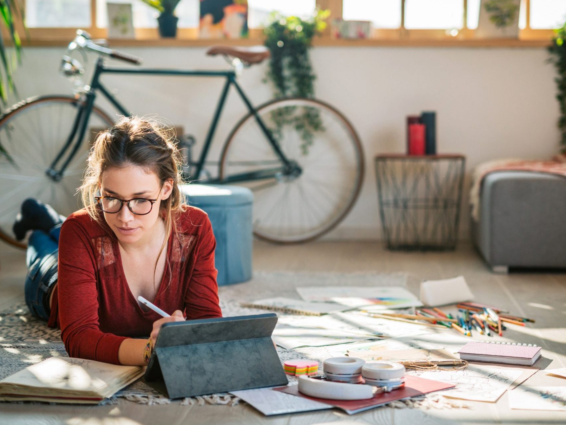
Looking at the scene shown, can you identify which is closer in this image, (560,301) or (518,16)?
(560,301)

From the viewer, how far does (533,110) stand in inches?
141

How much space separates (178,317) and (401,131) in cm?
263

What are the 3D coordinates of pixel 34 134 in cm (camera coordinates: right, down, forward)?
(-142, -45, 379)

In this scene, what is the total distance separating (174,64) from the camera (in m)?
3.78

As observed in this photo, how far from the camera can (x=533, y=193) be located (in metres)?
2.73

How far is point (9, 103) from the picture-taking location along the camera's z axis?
3840 mm

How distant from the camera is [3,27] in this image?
3866 mm

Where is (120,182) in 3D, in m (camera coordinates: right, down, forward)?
(-0.34, -0.06, 1.38)

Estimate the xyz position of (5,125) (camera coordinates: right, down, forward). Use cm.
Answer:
(-133, -41, 316)

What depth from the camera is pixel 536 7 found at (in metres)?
3.62

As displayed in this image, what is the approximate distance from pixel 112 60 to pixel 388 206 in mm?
1807

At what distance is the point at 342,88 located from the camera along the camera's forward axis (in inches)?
146

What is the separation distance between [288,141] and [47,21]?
1.60 m

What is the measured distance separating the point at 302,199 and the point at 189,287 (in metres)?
2.25

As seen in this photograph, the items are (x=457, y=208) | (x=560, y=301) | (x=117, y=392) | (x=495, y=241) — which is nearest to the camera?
(x=117, y=392)

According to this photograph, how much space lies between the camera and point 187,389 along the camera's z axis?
1.30 m

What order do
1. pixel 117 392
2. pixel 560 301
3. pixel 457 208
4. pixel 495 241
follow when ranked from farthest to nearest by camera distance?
pixel 457 208, pixel 495 241, pixel 560 301, pixel 117 392

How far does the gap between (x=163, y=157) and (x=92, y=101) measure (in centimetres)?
195

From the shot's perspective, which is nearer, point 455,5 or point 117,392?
point 117,392

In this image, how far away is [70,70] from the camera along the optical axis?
3.05 metres

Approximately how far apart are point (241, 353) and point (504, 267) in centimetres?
178

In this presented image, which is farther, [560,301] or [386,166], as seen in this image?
[386,166]
